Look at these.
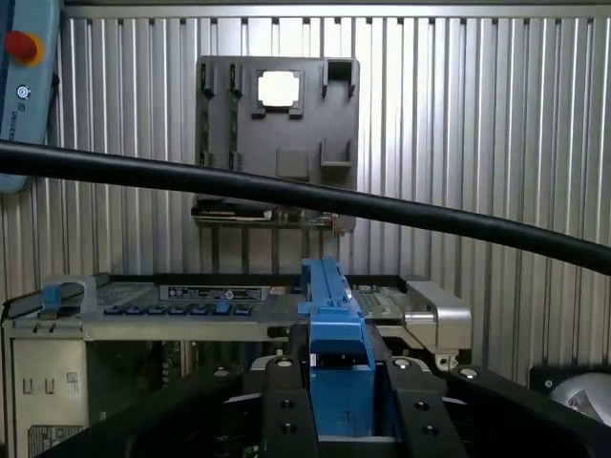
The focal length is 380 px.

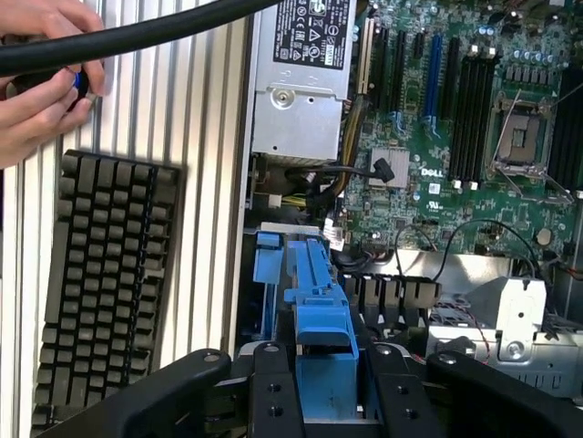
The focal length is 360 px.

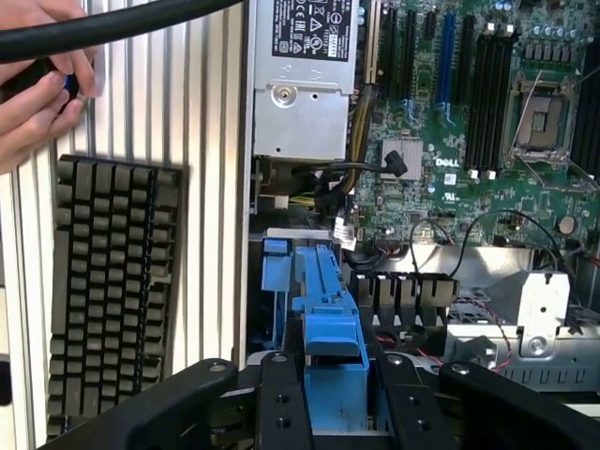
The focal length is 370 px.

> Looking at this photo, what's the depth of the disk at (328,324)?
That's 12.0 cm.
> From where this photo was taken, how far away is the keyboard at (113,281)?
Roughly 39.5 cm.
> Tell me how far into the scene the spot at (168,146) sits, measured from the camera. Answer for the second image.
41.6 cm, roughly.
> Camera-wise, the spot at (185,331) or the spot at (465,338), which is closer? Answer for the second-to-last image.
I'd say the spot at (465,338).
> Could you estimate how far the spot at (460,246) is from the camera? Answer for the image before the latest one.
Close to 43.5 cm.
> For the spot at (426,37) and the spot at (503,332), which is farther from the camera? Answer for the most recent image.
The spot at (426,37), by depth.
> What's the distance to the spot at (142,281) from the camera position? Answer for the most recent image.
39.5 cm, roughly.
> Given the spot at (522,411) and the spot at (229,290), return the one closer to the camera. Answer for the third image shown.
Closer: the spot at (522,411)
